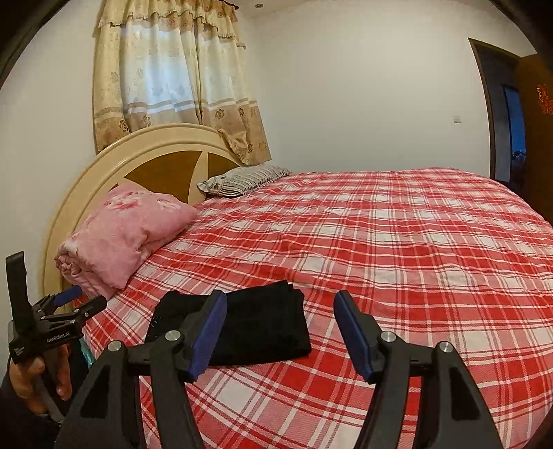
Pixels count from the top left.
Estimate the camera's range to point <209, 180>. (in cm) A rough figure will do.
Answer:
131 cm
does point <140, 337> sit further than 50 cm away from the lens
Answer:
No
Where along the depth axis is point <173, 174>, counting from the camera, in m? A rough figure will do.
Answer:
1.10 m
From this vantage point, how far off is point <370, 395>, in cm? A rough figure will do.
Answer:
19 cm
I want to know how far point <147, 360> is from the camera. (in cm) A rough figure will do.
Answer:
6 cm
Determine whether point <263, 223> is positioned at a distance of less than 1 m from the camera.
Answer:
Yes
